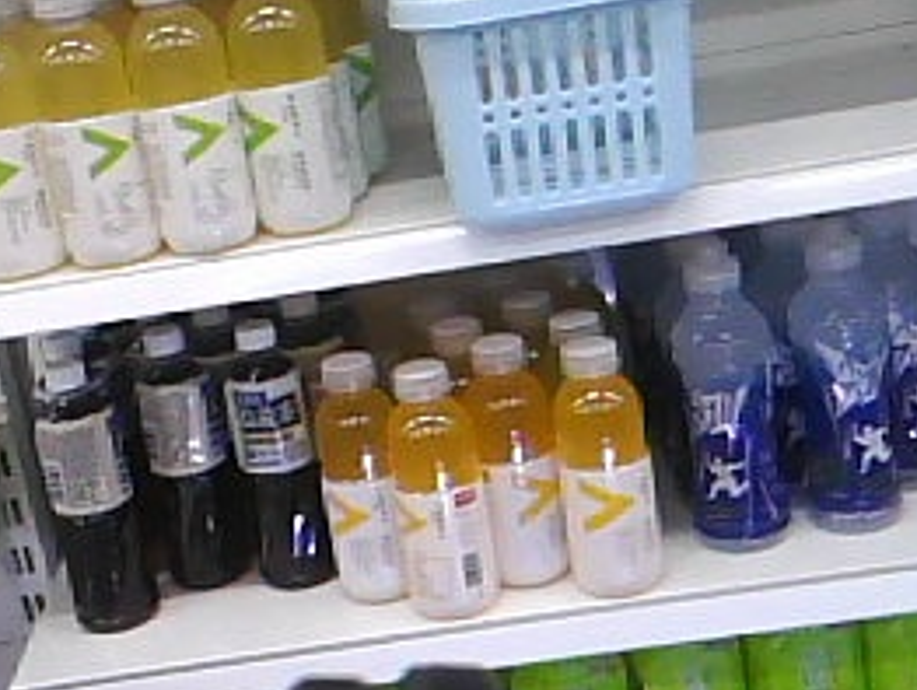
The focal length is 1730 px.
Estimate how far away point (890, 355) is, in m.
1.30
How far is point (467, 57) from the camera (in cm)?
104.1
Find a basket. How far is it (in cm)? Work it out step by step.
Position in the image: (554, 29)
Opposite edges: (424, 74), (686, 26)
Apparent span = sqrt((686 - 424)^2 + (74 - 26)^2) = 266 px
True span: about 16.0 cm
Distance from the camera = focal length * true span / apparent span = 1730 * 16.0 / 266 = 104.1 cm
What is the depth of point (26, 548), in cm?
150.3
